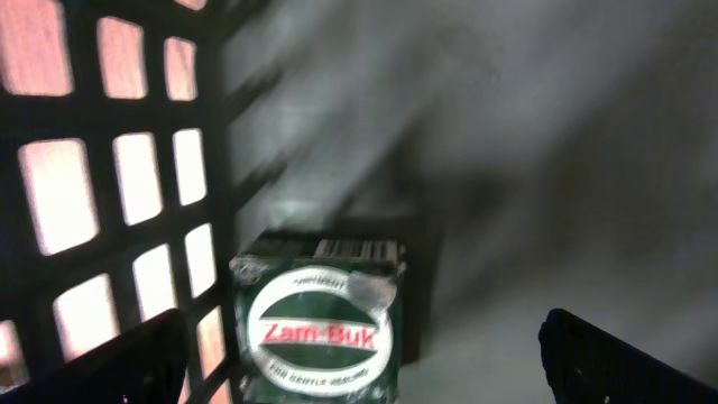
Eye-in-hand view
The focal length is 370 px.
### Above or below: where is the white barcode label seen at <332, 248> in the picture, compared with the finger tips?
The white barcode label seen at <332, 248> appears above the finger tips in the picture.

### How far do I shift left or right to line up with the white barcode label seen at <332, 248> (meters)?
Just about 0.011 m to the left.

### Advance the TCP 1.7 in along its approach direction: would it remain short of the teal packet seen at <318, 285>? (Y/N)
N

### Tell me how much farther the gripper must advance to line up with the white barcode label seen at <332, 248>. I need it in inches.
Estimated 1.9 in.

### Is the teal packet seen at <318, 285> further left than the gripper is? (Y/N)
Y

